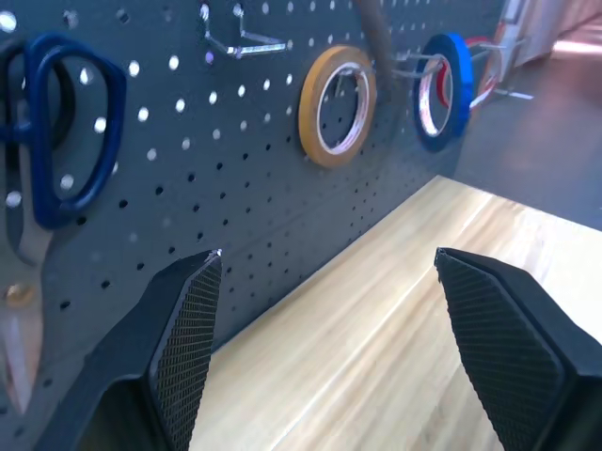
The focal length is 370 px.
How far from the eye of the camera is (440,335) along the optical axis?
1.202 feet

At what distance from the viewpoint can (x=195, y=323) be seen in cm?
7.9

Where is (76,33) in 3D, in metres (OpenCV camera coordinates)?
(-0.099, -0.086, 0.161)

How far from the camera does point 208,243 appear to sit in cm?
28.1

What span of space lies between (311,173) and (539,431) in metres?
0.298

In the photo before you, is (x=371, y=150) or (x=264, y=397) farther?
(x=371, y=150)

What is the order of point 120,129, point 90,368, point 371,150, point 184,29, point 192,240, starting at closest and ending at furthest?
point 90,368 < point 120,129 < point 184,29 < point 192,240 < point 371,150

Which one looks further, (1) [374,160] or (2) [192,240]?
(1) [374,160]

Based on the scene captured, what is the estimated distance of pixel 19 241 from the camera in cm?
15.7

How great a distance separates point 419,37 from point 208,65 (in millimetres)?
275

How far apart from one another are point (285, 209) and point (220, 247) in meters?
0.075

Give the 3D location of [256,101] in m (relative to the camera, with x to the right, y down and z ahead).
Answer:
(-0.031, -0.088, 0.256)

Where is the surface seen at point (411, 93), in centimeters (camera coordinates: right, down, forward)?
(13.0, -15.7, 43.1)

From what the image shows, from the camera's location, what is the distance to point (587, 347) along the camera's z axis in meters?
0.061

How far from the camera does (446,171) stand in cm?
68.4

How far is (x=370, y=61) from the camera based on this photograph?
34.0 centimetres

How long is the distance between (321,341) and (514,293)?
0.977ft

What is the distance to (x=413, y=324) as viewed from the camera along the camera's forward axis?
14.84 inches

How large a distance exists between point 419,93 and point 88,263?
1.214ft

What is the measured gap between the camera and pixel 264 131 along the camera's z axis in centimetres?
27.6

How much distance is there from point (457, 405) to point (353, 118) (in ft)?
0.891

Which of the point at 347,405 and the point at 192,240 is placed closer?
the point at 192,240

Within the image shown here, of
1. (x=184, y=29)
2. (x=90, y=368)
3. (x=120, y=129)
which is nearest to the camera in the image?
(x=90, y=368)
